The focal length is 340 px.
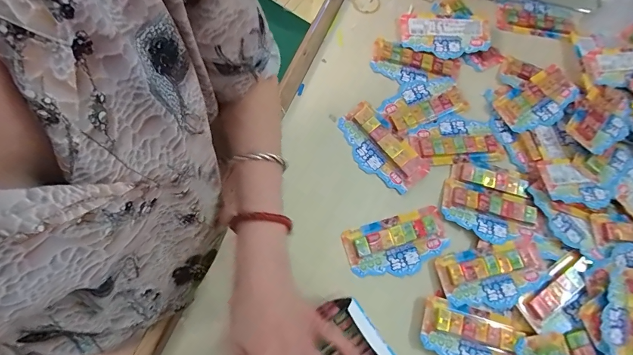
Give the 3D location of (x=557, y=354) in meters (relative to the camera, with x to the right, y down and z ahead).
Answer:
(0.300, 0.221, 0.427)

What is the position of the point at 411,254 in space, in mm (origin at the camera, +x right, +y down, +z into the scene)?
(131, 106, 474)

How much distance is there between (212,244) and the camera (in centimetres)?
38.0

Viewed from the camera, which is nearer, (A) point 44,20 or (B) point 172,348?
(A) point 44,20

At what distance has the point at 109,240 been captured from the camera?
22.7 centimetres

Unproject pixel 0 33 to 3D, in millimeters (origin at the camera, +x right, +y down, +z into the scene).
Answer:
(-119, -54, 129)

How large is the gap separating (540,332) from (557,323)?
2.6 cm

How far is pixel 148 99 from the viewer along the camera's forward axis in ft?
0.673

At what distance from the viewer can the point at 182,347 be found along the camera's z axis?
1.434 feet

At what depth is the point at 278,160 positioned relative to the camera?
347 millimetres

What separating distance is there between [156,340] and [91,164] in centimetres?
30.1

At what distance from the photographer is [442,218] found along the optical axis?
19.26 inches

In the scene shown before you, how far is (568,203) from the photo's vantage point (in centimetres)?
48.9

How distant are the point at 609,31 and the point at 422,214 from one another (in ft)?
1.595

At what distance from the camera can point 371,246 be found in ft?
1.510

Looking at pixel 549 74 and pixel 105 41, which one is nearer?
pixel 105 41

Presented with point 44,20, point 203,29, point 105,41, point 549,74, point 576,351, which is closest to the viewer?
point 44,20

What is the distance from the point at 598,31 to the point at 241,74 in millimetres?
676

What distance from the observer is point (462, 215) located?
48.7 centimetres

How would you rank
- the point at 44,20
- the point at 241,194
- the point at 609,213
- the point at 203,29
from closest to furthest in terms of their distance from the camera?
the point at 44,20 → the point at 203,29 → the point at 241,194 → the point at 609,213

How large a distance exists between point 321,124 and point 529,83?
13.38 inches

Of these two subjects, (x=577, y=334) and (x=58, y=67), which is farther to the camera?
(x=577, y=334)

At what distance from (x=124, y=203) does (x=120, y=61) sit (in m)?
0.093
